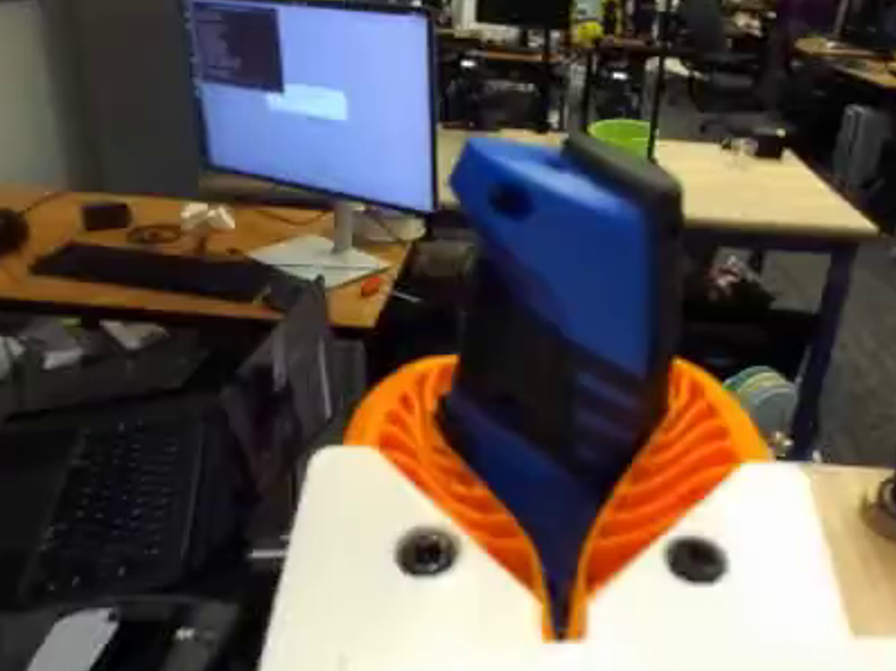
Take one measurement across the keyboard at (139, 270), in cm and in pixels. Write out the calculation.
True size: about 47.9 cm
Edges: (37, 260), (266, 283)
Size in the image = sqrt((266 - 37)^2 + (283 - 260)^2) = 230 px
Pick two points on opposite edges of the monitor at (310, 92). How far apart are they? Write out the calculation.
True size: about 40.3 cm
Edges: (303, 187), (317, 0)
Size in the image = sqrt((317 - 303)^2 + (187 - 0)^2) = 188 px
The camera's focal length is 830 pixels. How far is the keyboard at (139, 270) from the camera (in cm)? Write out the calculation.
Distance from the camera = focal length * true size / size in the image = 830 * 47.9 / 230 = 172.9 cm
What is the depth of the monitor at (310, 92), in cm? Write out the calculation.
Distance from the camera = focal length * true size / size in the image = 830 * 40.3 / 188 = 177.9 cm
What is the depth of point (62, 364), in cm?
313.8
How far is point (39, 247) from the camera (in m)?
1.83
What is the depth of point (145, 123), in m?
3.44
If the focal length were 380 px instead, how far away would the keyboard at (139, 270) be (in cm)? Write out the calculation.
Distance from the camera = focal length * true size / size in the image = 380 * 47.9 / 230 = 79.1 cm
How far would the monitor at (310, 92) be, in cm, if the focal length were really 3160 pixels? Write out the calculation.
Distance from the camera = focal length * true size / size in the image = 3160 * 40.3 / 188 = 677.4 cm
